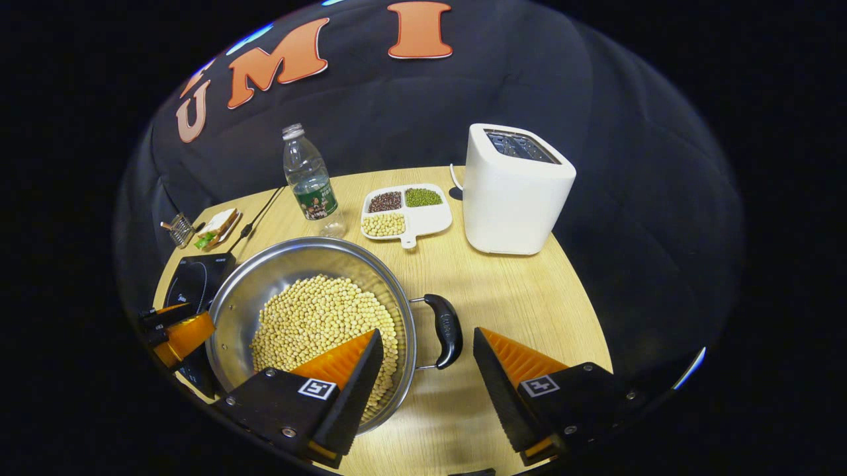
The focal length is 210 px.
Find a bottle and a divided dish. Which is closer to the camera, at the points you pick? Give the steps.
Bottle: at (308, 178), depth ~ 24.8 cm
Divided dish: at (407, 211), depth ~ 35.9 cm
Compare the depths: 24.8 < 35.9
Closer to the camera: bottle
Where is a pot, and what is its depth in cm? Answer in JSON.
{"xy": [311, 317], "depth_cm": 21.7}
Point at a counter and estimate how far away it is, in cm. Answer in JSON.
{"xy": [516, 297], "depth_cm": 24.4}
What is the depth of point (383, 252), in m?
0.313
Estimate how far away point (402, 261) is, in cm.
30.0
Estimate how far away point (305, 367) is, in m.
0.081
